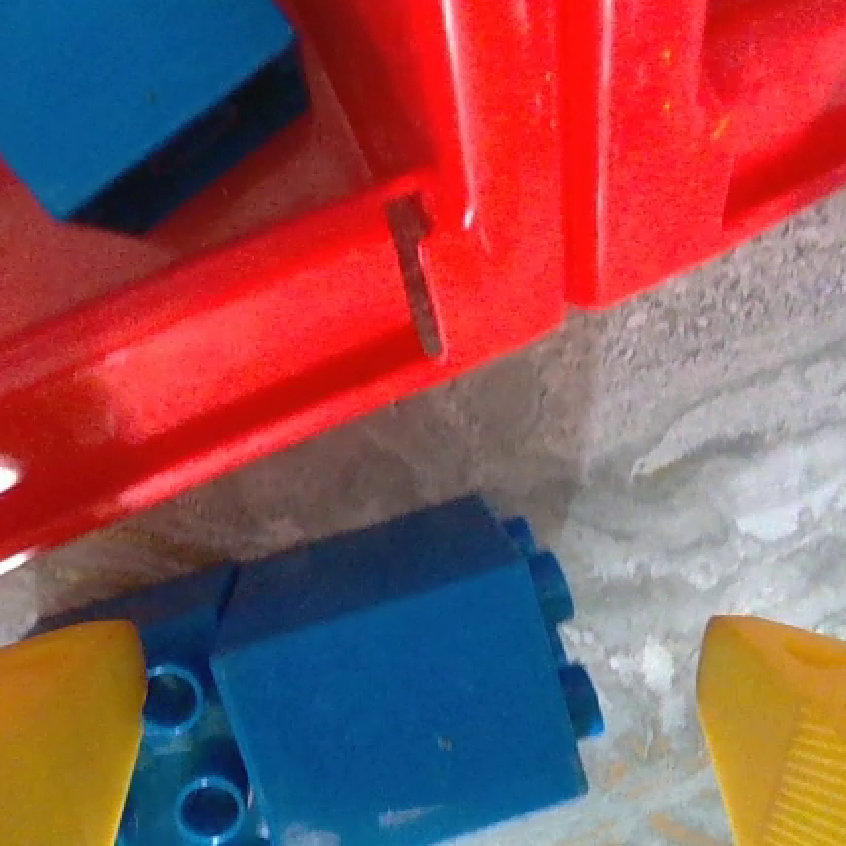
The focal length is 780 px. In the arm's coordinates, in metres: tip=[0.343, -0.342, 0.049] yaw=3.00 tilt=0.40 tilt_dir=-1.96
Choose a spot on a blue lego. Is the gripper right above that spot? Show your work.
Blue lego: at (399, 679)
Spot straight below the gripper: (418, 665)
Offset right in the image ≈ -0.003 m
Offset up in the image ≈ 0.000 m
Image right, in the arm's axes = (cos(yaw), sin(yaw)) = (cos(3.00), sin(3.00)) = (-0.990, 0.141)
Image up, in the arm's axes = (-sin(yaw), cos(yaw)) = (-0.141, -0.990)
Move = offset right × image right + offset up × image up = -0.003 × (-0.990, 0.141) + 0.000 × (-0.141, -0.990) = (0.003, 0.000) m
Target = tip + move = (0.343, -0.342) + (0.003, 0.000) = (0.346, -0.342) m
Length of the move = √(0.003² + 0.000²) = 0.003 m
Lined up (within 0.02 m)? 0.003 < 0.02, so yes
